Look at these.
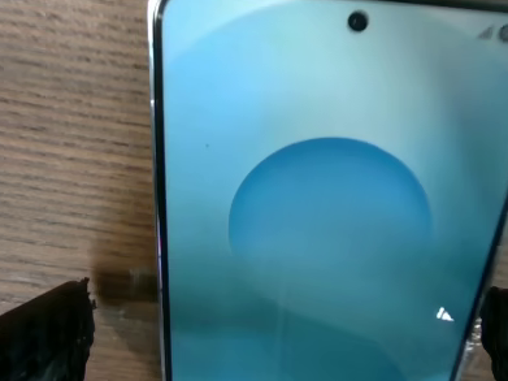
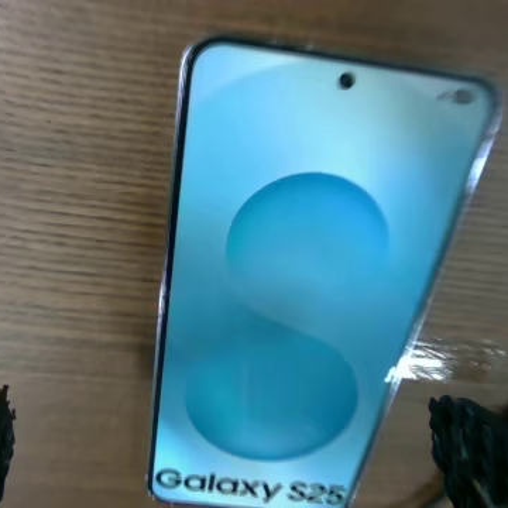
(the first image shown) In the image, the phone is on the right.
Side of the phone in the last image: right.
